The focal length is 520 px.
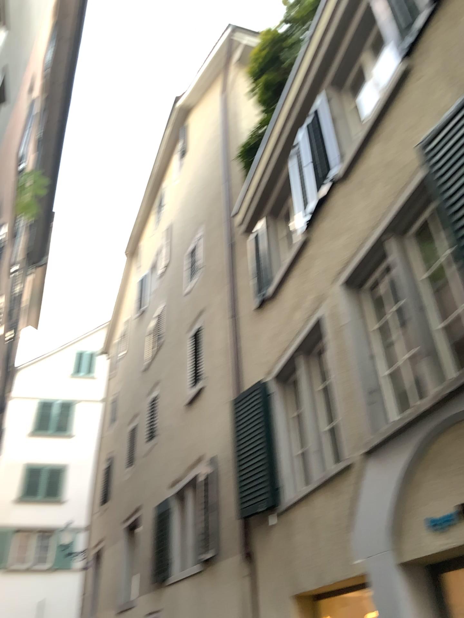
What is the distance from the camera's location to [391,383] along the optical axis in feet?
14.3

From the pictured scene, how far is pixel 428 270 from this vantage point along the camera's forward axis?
4.07 m

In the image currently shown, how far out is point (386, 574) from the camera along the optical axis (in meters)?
3.87

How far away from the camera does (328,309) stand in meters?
5.00

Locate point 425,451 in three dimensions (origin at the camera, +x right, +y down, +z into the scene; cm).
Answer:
(134, 101, 362)

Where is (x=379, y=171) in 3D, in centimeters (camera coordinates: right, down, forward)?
(133, -124, 470)

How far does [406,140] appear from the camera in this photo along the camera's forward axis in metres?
4.30

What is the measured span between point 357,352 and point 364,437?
747 mm

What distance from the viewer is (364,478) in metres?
4.25

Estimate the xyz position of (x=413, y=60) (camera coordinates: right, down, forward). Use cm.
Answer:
(154, -211, 443)

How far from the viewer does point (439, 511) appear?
3.37 meters

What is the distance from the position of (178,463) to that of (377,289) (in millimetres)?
2312

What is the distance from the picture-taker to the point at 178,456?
4.17 metres

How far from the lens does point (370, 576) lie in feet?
13.4
